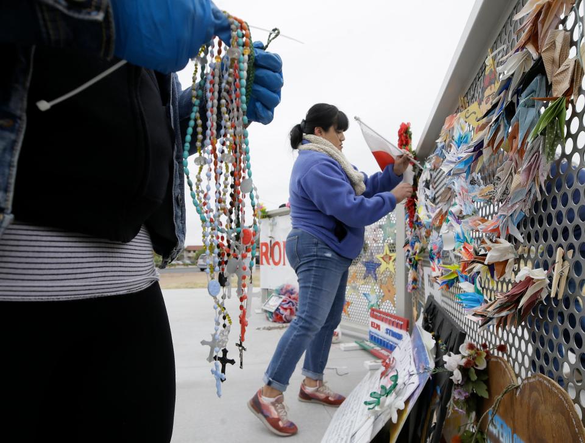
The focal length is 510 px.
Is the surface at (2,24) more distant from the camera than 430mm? yep
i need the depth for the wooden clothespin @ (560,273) Roughly 83.8cm from the viewpoint.
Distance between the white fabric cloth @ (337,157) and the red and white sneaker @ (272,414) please roughly 98.2cm
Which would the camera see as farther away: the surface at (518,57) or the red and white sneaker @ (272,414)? I'd go with the red and white sneaker @ (272,414).
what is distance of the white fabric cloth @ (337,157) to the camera Somewhere near 200.3cm.
